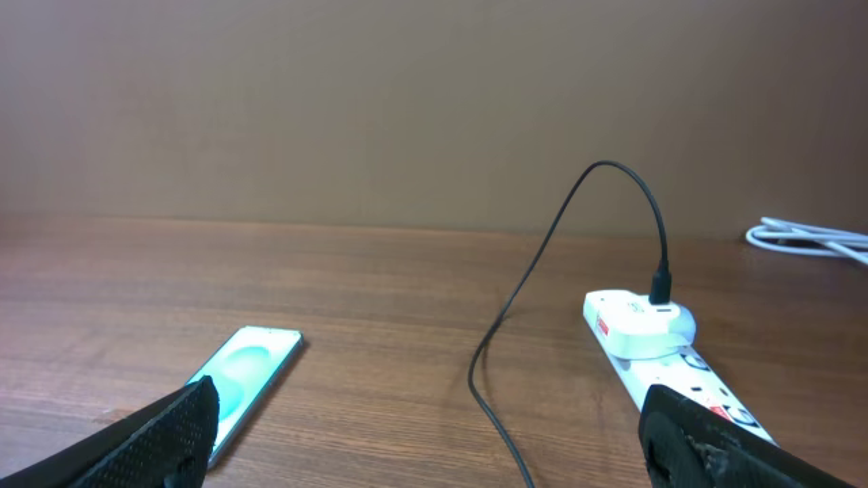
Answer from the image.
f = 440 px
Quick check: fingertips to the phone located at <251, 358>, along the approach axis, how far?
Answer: 23.4 centimetres.
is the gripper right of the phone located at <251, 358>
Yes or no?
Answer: Yes.
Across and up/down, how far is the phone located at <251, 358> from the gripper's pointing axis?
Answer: Left 15.7 centimetres, then down 18.0 centimetres.
